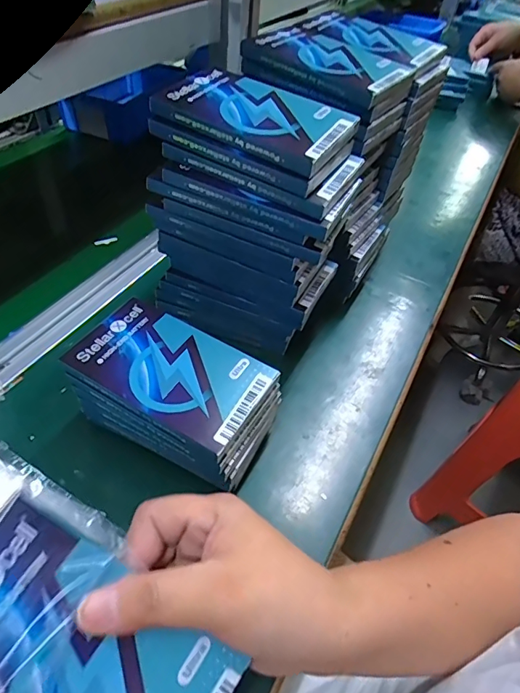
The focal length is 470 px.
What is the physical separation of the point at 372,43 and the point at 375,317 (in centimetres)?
25.9

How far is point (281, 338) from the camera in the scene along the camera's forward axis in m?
0.425

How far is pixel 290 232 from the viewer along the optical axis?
1.114 feet

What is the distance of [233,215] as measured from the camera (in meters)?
0.350

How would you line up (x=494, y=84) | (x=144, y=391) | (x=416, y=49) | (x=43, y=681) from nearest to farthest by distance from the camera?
1. (x=43, y=681)
2. (x=144, y=391)
3. (x=416, y=49)
4. (x=494, y=84)

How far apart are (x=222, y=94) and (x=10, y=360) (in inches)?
11.48

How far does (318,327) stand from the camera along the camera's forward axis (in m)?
0.477

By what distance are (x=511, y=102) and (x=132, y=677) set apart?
112.9 centimetres

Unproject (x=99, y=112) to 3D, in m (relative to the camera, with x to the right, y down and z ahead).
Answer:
(-0.233, -0.340, 0.681)

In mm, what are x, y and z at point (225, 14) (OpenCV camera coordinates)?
(-35, -335, 472)

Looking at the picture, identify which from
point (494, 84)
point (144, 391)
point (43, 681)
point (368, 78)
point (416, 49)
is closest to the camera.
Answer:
point (43, 681)

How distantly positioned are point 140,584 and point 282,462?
18.4 cm

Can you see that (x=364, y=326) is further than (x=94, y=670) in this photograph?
Yes

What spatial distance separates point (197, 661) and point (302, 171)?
28.1 centimetres

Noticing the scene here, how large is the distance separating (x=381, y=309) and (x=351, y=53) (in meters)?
0.246

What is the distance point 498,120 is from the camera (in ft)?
3.116

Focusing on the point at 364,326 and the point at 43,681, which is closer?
the point at 43,681

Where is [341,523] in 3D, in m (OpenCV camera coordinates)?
(0.059, 0.129, 0.340)

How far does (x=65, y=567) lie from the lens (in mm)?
199

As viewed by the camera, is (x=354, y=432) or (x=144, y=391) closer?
(x=144, y=391)

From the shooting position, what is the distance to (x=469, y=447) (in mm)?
1010

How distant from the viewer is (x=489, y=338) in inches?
56.95

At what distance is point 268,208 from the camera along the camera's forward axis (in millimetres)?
329
